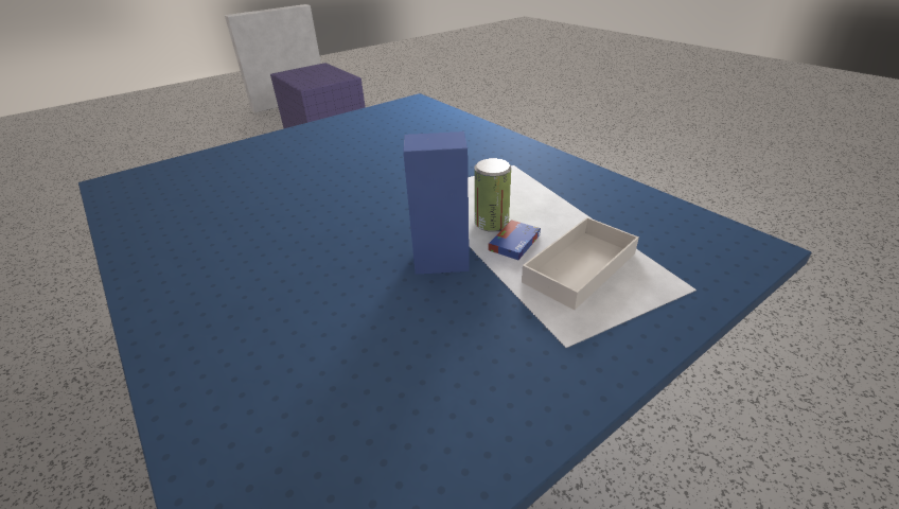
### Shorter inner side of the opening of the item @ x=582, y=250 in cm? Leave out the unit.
9.3

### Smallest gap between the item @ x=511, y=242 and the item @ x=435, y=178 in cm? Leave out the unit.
3.8

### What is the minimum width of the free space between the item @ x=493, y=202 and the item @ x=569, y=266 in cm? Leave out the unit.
11.8

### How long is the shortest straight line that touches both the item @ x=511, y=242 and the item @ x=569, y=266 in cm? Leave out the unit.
3.9

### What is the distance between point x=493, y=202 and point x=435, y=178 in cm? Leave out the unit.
18.5

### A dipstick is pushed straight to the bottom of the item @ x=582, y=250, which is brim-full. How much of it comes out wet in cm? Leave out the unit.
3.2

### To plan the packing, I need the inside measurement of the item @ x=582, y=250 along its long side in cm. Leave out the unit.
18.6

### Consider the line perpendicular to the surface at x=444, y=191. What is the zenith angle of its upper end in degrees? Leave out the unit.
90

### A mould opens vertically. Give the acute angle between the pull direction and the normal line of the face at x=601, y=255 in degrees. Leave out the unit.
0

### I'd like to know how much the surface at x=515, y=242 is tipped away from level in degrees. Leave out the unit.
0

